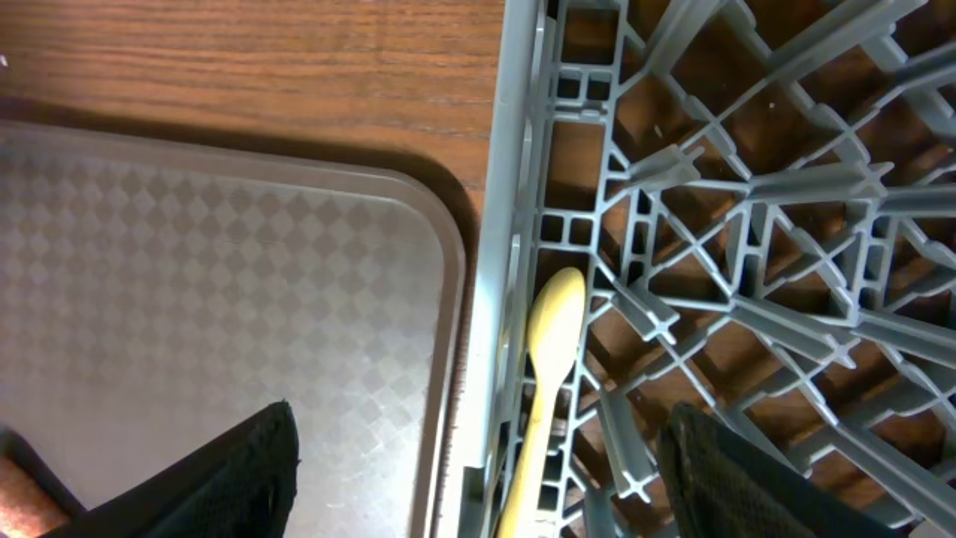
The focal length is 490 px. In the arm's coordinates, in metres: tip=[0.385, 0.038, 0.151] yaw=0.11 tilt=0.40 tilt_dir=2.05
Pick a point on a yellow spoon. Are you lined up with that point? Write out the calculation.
Yellow spoon: pixel (556, 320)
Going straight down, the gripper lands at: (503, 363)
Error right in the image ~ 0.018 m
Error up in the image ~ 0.004 m
Image right, in the arm's axes = (cos(yaw), sin(yaw)) = (cos(0.11), sin(0.11)) = (0.994, 0.110)
Image up, in the arm's axes = (-sin(yaw), cos(yaw)) = (-0.110, 0.994)
Move = error right * image right + error up * image up = 0.018 * (0.994, 0.110) + 0.004 * (-0.110, 0.994) = (0.017, 0.006) m
New position = tip + move = (0.385, 0.038) + (0.017, 0.006) = (0.402, 0.044) m
Length of the move = sqrt(0.017**2 + 0.006**2) = 0.018 m
Lined up (within 0.02 m)? 0.018 < 0.02, so yes
